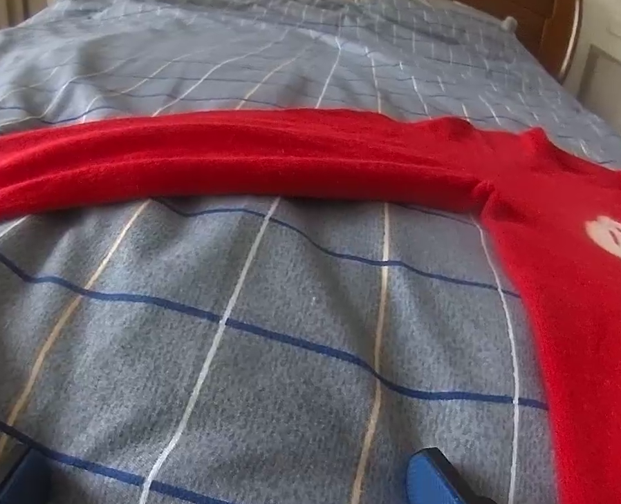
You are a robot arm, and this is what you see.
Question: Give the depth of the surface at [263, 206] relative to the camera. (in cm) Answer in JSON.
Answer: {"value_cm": 16.9}

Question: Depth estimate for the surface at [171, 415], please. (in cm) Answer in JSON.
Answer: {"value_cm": 9.0}

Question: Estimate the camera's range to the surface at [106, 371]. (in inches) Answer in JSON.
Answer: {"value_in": 3.8}

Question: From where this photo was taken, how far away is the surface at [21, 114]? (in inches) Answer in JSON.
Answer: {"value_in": 9.4}

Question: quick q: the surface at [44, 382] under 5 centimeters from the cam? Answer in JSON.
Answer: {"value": false}

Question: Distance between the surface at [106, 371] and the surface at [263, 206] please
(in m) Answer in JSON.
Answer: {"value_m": 0.094}

